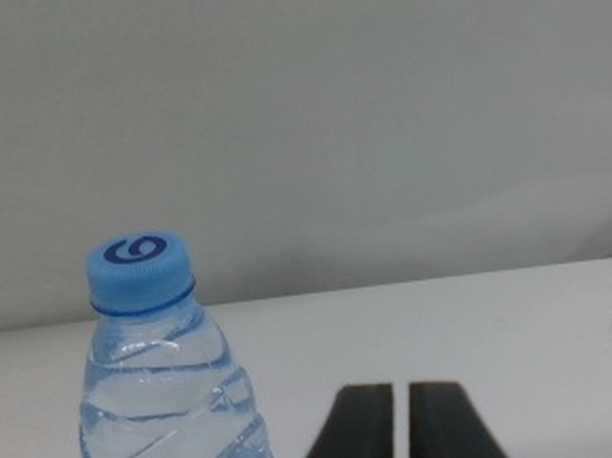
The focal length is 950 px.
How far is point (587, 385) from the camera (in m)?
0.493
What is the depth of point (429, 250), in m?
0.641
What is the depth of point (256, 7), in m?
0.558
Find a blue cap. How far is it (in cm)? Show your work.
Pixel: (140, 271)
Edge pixels: (89, 282), (189, 263)
Size in the image = √((189 − 89)² + (282 − 263)²) = 102 px
Physical size ≈ 2.9 cm
Distance from the camera = focal length × physical size / size in the image = 950 × 2.9 / 102 = 27.0 cm
